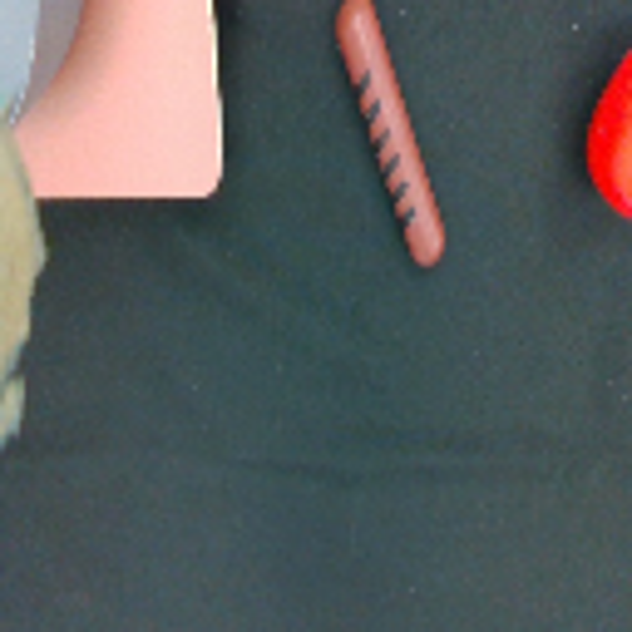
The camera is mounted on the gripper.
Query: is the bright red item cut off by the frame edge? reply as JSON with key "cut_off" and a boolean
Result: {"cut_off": true}
Query: I want the one farther from the camera, pixel (204, 372) or pixel (145, 111).
Result: Pixel (204, 372).
Query: From where this photo was taken, how far away is the sausage near (392, 130)?
Result: Approx. 29.5 cm.
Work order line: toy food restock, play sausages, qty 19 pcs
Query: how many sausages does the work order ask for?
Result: 19 pcs
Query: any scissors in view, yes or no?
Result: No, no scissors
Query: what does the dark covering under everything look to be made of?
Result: Fabric, probably cloth
Query: depth from camera for the tomato near (609, 135)
Result: Approx. 28.8 cm.
